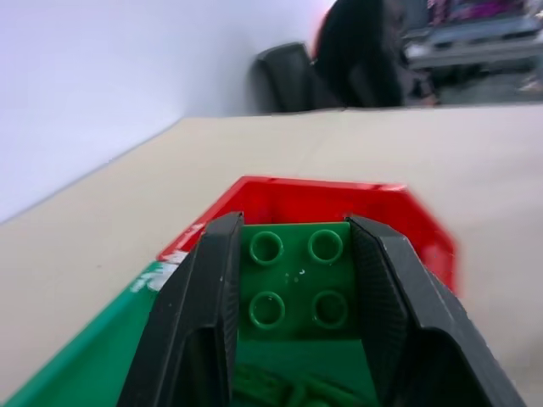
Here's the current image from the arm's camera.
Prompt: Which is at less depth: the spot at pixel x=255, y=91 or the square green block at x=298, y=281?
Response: square green block at x=298, y=281

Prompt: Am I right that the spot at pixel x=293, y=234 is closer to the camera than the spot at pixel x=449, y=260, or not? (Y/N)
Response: Y

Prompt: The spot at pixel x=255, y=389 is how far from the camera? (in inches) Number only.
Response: 7.2

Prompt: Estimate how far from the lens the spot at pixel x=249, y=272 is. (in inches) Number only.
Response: 3.4

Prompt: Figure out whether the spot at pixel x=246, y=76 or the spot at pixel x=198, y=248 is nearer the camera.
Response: spot at pixel x=198, y=248

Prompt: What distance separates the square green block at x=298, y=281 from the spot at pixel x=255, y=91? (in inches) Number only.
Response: 34.3

